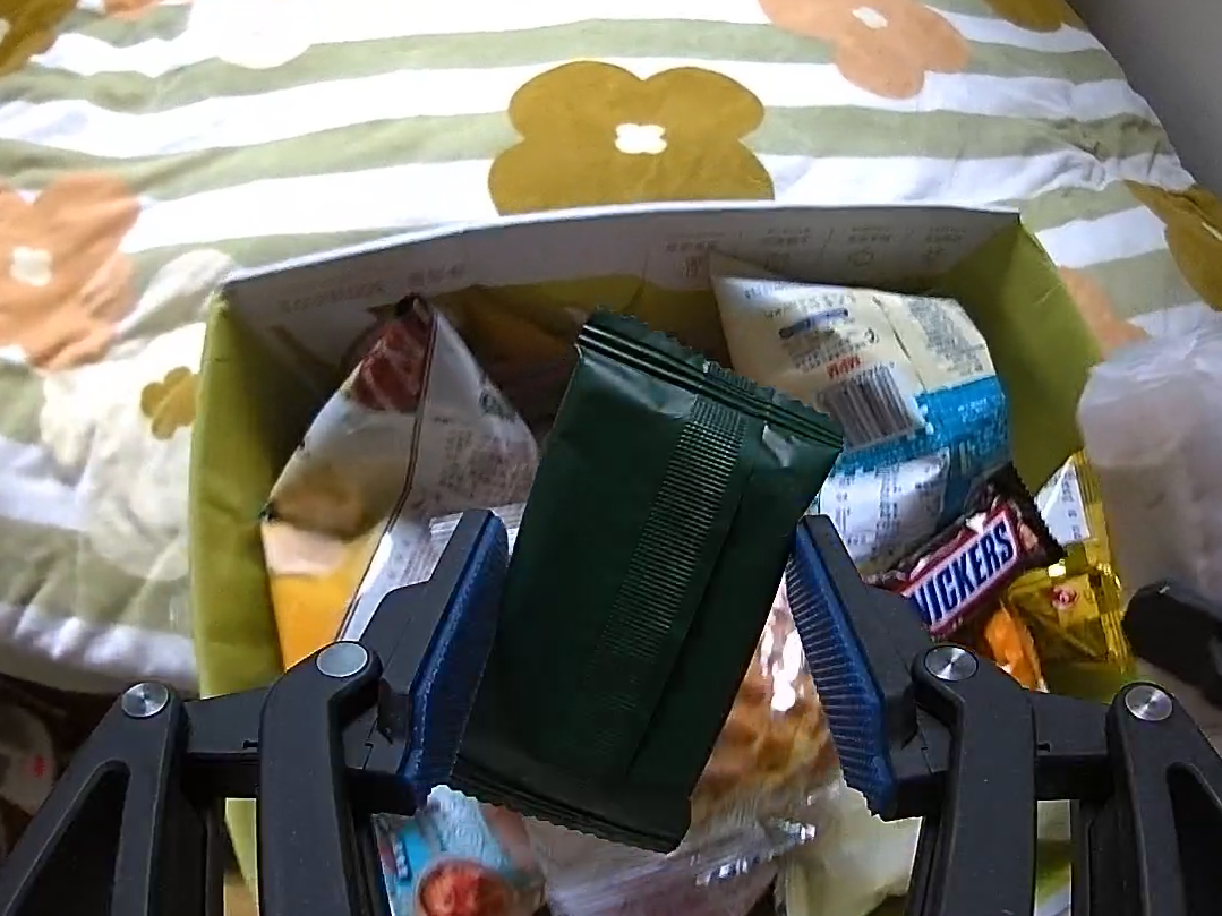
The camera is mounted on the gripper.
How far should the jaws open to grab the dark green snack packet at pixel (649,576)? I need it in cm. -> Approximately 4.4 cm.
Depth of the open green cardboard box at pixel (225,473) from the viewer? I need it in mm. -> It's about 185 mm away.
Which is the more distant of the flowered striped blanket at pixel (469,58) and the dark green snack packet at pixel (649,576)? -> the flowered striped blanket
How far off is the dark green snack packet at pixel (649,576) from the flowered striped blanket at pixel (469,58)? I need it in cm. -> I'd say 72.8 cm.
